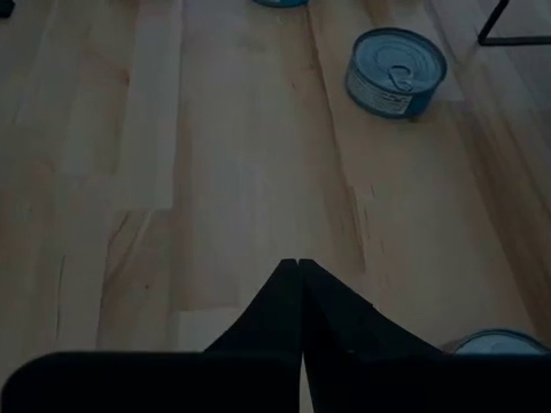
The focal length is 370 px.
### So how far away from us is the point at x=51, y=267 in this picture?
about 25.3 centimetres

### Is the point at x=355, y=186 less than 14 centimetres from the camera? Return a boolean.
false

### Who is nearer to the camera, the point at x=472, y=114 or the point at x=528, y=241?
the point at x=528, y=241

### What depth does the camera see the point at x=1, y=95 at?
about 32.5 centimetres

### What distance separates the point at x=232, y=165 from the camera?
about 30.8 centimetres

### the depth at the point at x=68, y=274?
about 25.2 centimetres

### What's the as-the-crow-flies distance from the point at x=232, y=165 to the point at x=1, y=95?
about 22.3 centimetres

